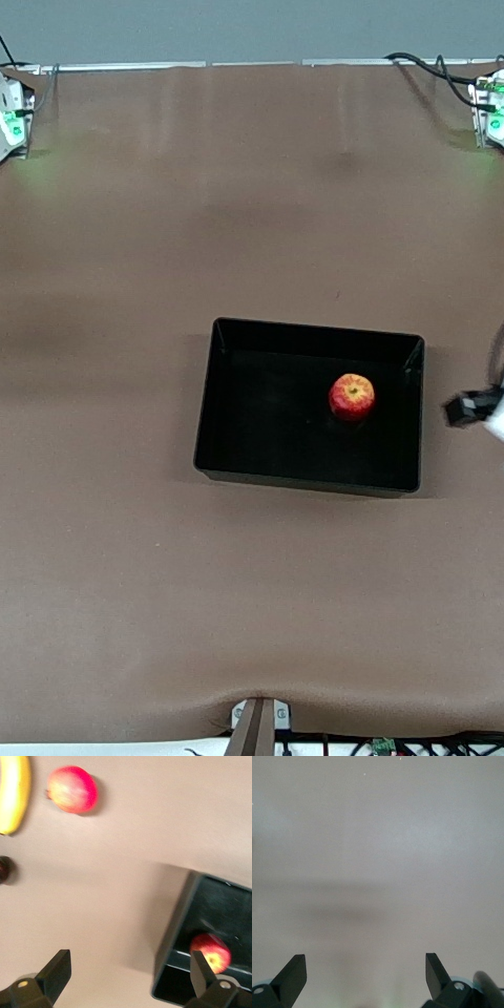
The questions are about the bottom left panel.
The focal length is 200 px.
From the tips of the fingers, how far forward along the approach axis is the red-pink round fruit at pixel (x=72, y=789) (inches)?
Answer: 6.8 inches
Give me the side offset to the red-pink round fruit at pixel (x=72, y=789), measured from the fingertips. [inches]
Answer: 4.0 inches to the left
